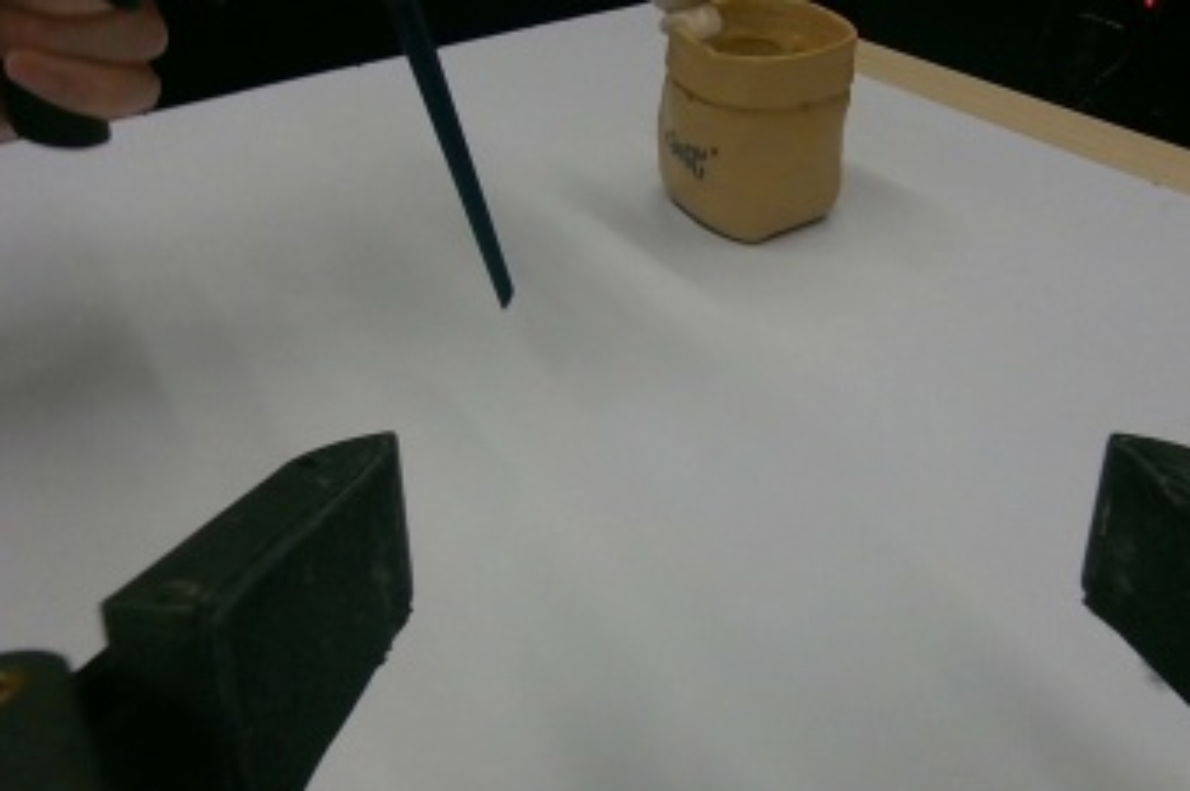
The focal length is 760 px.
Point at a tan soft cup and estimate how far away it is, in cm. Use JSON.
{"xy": [754, 117], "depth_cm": 28.6}
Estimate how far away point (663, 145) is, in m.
0.331
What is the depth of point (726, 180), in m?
0.306
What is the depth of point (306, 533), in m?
0.068
